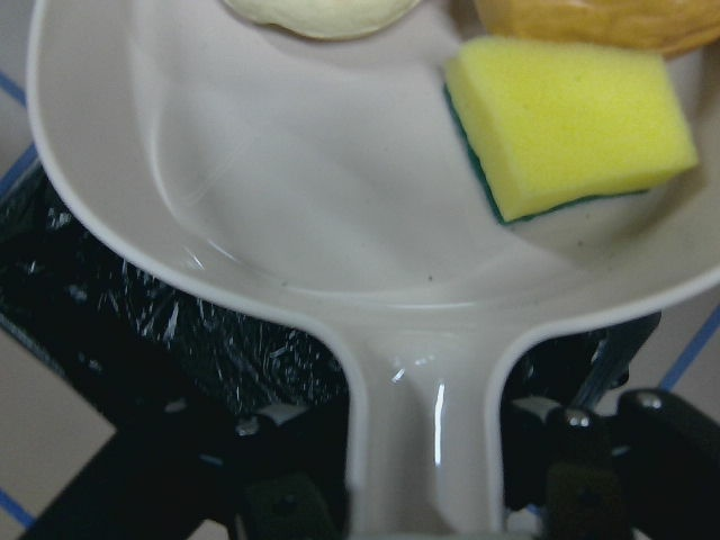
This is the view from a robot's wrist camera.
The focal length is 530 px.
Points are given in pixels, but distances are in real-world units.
the point at (317, 150) ↔ the point at (630, 74) distance: 10.9 centimeters
the point at (630, 74) z-depth: 17.4 centimeters
the point at (683, 276) depth value: 14.3 centimeters
the point at (530, 73) range from camera: 17.5 centimeters
camera-nearest of the point at (406, 228) and the point at (228, 514): the point at (228, 514)
the point at (317, 150) z-depth: 19.2 centimeters
the point at (119, 153) depth from viewpoint: 17.1 centimeters
